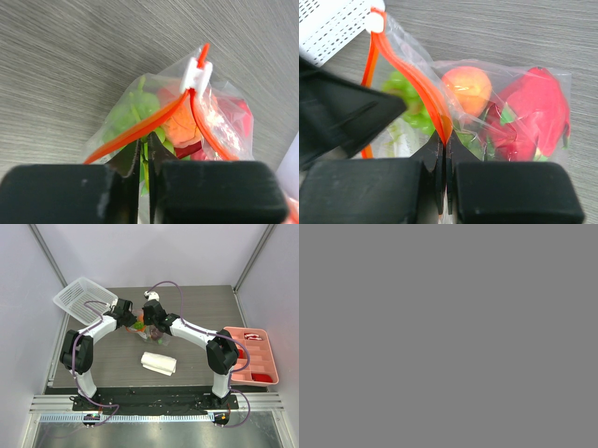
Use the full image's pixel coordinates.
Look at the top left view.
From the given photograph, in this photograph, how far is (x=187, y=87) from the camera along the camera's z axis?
13.1cm

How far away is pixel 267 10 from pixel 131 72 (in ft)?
0.916

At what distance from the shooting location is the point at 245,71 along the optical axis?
336mm

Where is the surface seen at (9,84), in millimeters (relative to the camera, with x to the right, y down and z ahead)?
(-124, -25, 161)

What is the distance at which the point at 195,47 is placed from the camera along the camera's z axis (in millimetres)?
257

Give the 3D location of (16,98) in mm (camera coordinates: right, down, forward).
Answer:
(-123, -14, 166)

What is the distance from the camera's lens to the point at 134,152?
0.100 metres

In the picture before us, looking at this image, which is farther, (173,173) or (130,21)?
(130,21)

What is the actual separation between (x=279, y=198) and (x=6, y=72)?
0.655 feet

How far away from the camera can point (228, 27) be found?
0.914ft

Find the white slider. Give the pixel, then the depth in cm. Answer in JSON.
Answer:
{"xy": [196, 74], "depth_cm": 12.8}

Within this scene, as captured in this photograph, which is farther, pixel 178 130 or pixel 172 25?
pixel 172 25

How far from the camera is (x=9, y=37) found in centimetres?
15.1

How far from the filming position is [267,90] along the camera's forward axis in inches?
15.80

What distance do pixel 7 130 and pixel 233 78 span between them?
0.331 m

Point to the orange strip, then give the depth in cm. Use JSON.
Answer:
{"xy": [135, 131], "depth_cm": 13.7}

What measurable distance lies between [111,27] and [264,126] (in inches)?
16.86

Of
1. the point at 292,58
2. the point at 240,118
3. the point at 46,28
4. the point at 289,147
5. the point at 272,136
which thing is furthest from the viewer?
the point at 289,147

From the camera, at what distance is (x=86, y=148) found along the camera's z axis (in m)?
0.215
